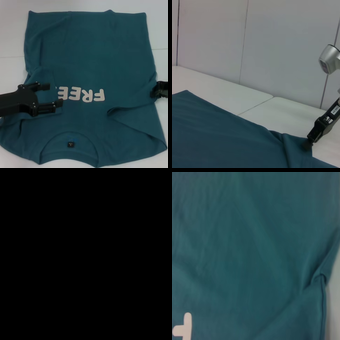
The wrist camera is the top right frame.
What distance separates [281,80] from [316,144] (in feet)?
1.253

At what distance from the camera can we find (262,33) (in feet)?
2.895

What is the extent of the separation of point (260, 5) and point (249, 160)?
63.9cm

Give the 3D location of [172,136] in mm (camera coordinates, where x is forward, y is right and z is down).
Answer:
(483, -185, 117)

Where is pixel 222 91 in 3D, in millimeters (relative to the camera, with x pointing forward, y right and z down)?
(833, -131, 31)

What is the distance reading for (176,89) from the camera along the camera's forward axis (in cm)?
78.9

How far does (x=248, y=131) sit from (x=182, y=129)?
160 mm

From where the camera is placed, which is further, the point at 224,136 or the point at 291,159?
the point at 224,136

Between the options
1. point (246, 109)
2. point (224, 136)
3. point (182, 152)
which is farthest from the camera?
point (246, 109)

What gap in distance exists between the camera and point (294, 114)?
0.714 m

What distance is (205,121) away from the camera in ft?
1.887

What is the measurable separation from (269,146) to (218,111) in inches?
8.60

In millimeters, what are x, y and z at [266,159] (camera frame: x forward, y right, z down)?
(444, 21, 158)

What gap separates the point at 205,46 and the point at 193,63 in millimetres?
118

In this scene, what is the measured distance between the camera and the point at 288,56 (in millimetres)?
847

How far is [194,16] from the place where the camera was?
102.5 cm

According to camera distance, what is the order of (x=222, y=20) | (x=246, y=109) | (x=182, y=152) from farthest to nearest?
(x=222, y=20), (x=246, y=109), (x=182, y=152)

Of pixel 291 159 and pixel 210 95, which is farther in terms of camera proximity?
pixel 210 95

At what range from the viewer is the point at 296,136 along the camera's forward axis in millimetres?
551

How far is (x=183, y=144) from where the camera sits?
460 millimetres

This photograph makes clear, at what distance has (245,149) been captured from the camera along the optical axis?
1.542 ft

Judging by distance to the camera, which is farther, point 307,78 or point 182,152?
point 307,78

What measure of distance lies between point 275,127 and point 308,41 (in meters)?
0.374
